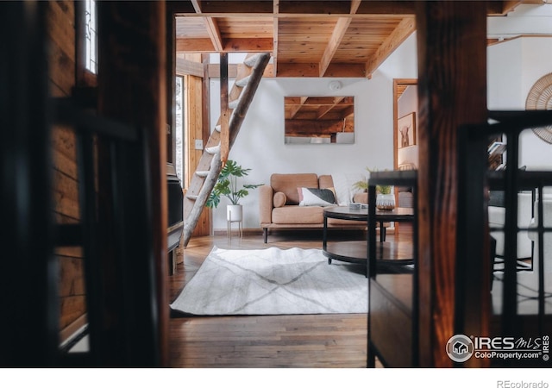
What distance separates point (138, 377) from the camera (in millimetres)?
712

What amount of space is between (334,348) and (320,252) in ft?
7.43

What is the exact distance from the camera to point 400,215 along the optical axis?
2.77 metres

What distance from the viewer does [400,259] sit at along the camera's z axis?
8.14 ft

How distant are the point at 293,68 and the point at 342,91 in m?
0.91

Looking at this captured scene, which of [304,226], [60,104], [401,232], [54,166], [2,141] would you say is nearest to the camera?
[2,141]

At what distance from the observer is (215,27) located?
361cm

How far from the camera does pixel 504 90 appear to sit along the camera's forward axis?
526 cm

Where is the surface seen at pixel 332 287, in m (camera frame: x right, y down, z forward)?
(0.40, 0.66, 2.44)

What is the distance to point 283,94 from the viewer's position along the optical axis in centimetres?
550

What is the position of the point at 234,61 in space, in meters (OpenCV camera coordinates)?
(-0.66, -2.08, 5.43)

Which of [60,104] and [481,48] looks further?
[481,48]

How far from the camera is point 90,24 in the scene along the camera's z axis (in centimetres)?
211

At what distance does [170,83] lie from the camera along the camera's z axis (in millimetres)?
2941

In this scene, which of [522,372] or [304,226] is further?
[304,226]

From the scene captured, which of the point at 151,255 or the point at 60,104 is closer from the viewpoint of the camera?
the point at 60,104

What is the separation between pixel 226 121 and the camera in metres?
4.13

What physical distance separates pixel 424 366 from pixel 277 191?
428 centimetres

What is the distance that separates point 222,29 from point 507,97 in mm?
4323

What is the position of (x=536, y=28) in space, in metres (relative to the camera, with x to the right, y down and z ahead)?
(3.89, -2.46, 5.16)

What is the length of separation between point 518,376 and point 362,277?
1.98 m

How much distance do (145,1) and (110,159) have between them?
33 centimetres

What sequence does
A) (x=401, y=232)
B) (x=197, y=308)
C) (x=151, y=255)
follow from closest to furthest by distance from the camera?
(x=151, y=255)
(x=197, y=308)
(x=401, y=232)
